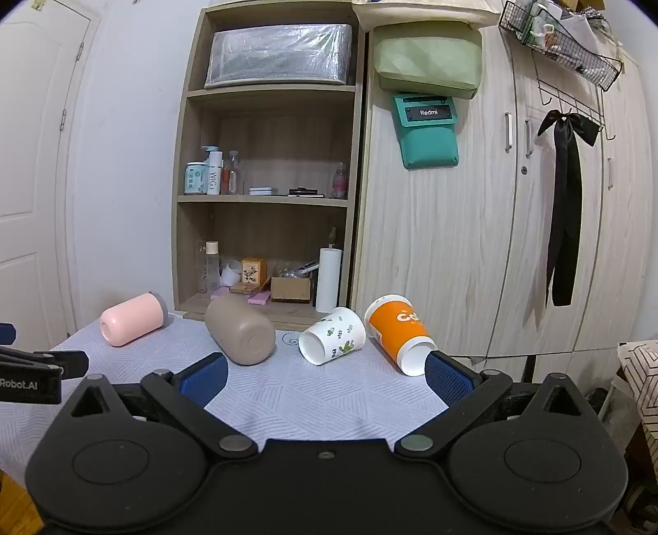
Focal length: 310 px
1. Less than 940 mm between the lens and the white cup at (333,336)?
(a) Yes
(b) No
(a)
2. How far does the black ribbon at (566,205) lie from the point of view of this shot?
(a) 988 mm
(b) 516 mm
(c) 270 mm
(b)
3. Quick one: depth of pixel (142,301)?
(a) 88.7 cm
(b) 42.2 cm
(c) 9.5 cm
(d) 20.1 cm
(b)
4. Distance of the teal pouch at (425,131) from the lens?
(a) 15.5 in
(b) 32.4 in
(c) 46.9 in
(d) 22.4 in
(d)
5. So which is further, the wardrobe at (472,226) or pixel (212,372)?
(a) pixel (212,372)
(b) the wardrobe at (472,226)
(b)
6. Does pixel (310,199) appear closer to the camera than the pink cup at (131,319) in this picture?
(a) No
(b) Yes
(a)
